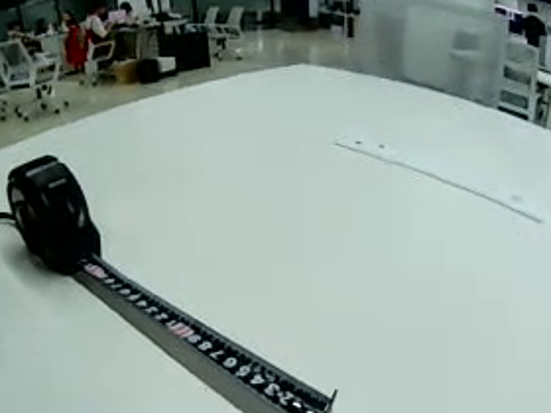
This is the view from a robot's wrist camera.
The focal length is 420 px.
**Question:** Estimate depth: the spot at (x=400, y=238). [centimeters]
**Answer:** 36.9 centimeters

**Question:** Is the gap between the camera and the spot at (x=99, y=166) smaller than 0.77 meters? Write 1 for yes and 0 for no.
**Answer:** 1

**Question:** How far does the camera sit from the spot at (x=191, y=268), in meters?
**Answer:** 0.314 meters

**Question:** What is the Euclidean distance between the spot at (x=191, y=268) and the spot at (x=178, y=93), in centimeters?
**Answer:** 64.8 centimeters

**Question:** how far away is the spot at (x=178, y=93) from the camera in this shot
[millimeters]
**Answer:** 872 millimeters

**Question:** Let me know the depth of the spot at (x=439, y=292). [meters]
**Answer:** 0.305 meters

